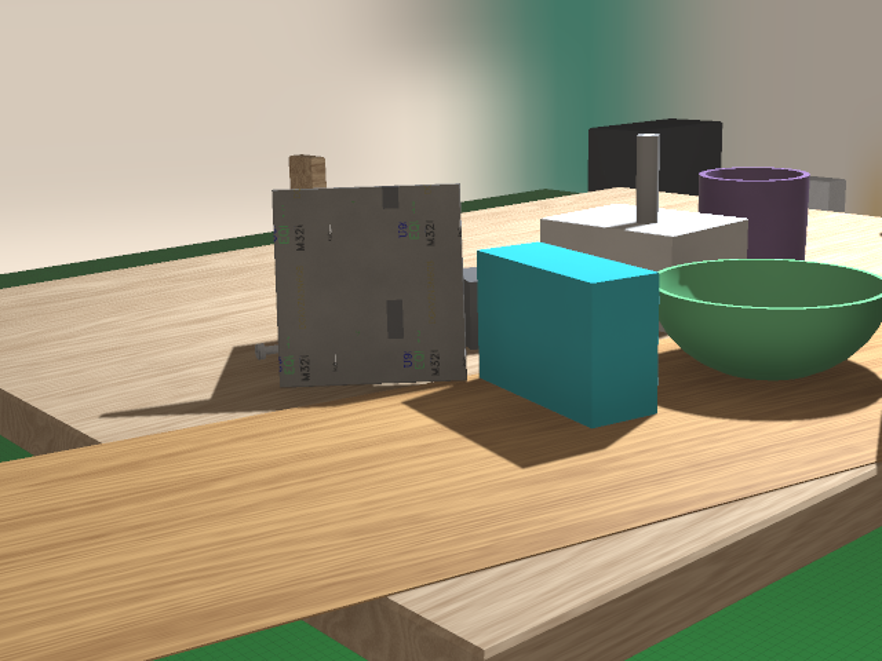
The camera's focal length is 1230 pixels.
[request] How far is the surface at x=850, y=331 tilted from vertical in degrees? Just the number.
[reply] 20
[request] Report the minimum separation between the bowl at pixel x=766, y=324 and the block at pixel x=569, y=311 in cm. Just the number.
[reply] 4
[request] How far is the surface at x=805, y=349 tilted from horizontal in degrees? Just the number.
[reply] 60
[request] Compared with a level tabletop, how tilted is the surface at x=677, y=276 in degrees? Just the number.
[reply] 82
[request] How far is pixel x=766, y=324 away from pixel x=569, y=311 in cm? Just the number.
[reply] 10
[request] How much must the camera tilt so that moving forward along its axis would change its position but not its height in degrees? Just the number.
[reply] 14
